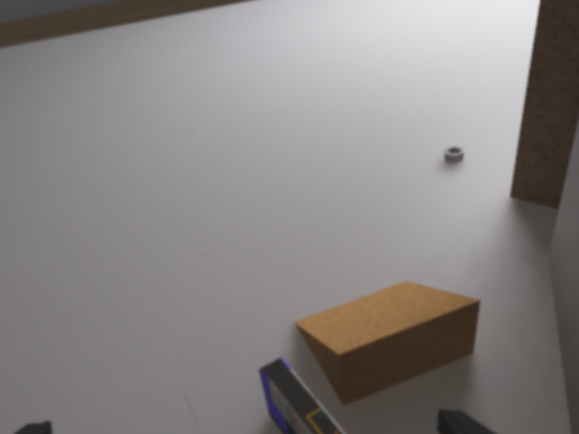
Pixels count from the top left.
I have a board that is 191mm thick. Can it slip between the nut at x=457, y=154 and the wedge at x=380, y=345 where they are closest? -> Nope
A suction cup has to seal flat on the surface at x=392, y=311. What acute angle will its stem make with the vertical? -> 30 deg
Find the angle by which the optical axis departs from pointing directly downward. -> 56 deg
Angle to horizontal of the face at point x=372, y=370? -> 90 deg
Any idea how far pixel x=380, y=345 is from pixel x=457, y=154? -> 160mm
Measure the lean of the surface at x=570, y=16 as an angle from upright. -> 0 deg
